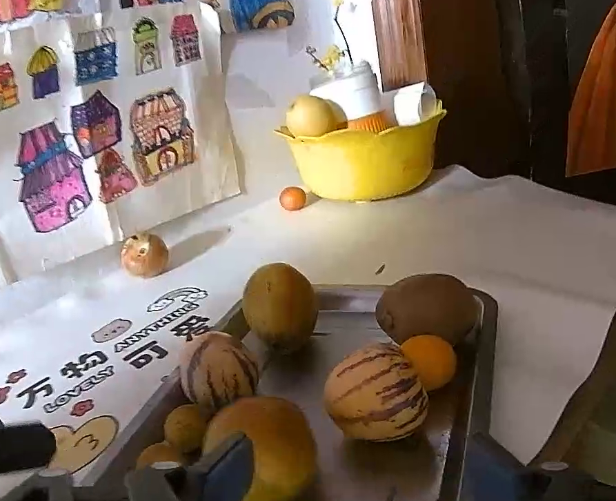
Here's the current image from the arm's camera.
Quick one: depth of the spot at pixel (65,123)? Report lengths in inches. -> It's about 19.9 inches away.
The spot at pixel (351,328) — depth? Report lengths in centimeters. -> I'd estimate 37.5 centimeters.
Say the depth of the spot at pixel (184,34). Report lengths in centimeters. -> Depth: 58.1 centimeters.
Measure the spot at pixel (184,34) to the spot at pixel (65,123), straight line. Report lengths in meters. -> Around 0.181 meters, point to point.
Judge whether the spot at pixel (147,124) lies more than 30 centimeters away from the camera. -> yes
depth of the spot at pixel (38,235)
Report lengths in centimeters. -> I'd say 50.7 centimeters.
